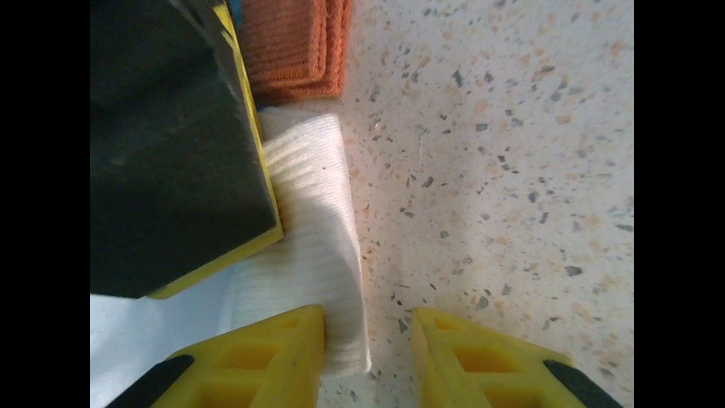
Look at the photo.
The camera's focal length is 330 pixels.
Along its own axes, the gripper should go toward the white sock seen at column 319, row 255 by 0.014 meters to the left and 0.013 meters up.
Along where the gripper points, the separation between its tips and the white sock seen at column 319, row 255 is 0.015 meters.
